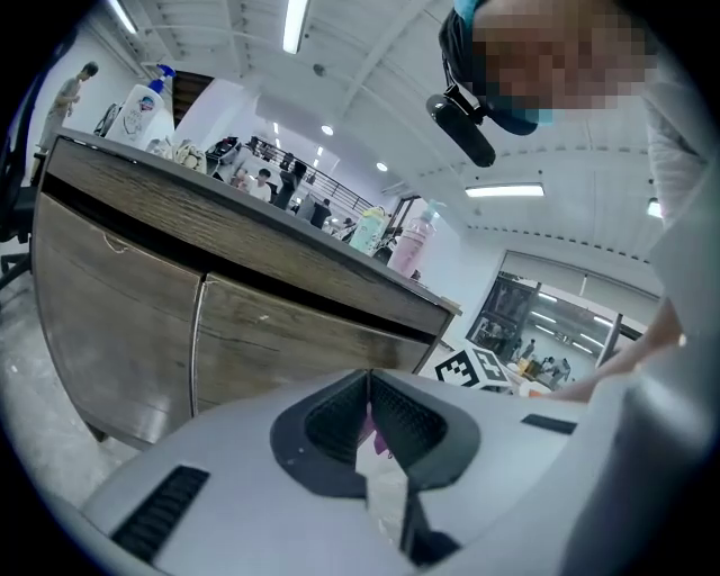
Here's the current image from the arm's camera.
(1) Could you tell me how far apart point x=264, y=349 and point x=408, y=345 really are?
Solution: 22.8 cm
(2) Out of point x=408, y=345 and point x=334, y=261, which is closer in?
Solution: point x=334, y=261
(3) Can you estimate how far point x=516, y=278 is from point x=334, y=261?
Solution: 419.3 cm
